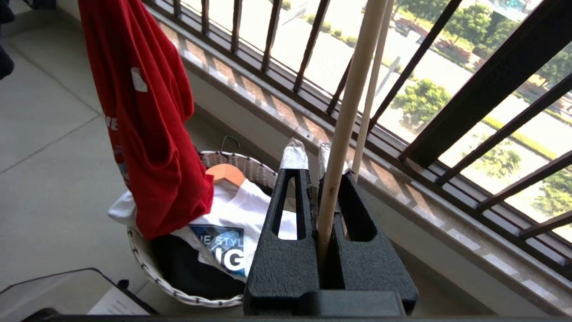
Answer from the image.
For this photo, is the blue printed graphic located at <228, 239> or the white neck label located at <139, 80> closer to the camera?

white neck label

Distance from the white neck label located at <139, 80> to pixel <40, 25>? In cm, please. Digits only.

140.7

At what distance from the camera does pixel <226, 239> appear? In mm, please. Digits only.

603

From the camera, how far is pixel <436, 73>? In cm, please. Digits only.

70.3

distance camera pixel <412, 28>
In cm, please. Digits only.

65.6

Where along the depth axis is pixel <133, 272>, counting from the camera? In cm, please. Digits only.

84.2

